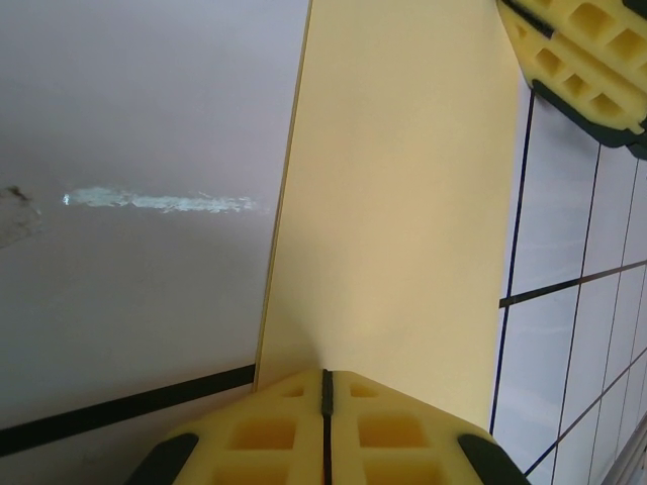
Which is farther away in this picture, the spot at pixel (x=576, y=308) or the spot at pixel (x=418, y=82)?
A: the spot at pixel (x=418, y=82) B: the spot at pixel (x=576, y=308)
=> B
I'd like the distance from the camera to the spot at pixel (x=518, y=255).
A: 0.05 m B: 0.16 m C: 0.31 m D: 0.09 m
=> B
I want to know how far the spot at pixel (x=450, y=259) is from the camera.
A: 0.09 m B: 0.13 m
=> B
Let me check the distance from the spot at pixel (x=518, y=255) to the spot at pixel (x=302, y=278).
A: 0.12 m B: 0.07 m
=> A
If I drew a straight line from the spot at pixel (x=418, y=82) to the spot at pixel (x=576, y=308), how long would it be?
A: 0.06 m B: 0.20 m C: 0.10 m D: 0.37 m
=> B
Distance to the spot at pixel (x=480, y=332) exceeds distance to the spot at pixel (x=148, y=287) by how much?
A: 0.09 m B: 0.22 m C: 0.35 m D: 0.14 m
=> A
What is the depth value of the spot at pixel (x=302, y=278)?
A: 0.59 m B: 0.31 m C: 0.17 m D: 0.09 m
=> D
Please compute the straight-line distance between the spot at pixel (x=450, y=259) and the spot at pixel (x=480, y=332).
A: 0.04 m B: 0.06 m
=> A
